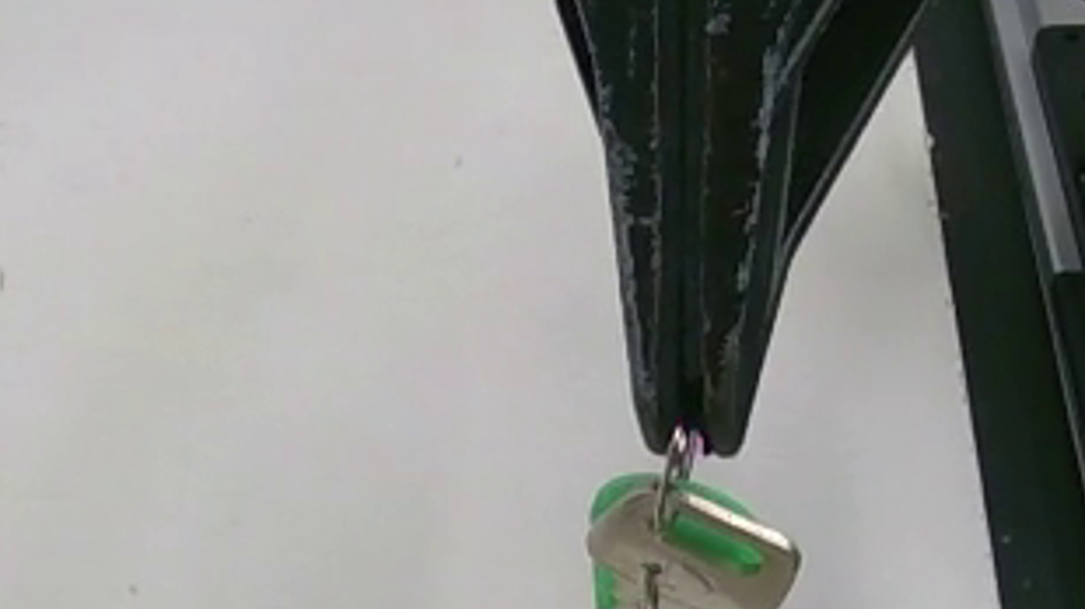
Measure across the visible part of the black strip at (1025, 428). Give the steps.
Physical size ≈ 3.2 cm
Edge pixels: (977, 438), (1070, 420)
Apparent size = √((1070 − 977)² + (438 − 420)²) = 95 px
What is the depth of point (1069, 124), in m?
0.520
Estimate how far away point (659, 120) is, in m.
0.142
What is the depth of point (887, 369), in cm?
46.5
